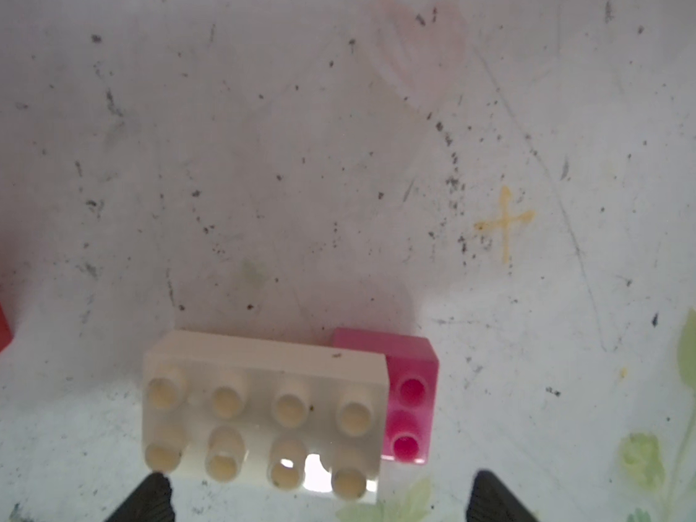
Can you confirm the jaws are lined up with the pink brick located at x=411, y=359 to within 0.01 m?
No.
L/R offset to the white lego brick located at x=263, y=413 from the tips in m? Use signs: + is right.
-0.015
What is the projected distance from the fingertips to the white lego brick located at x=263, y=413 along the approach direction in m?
0.015
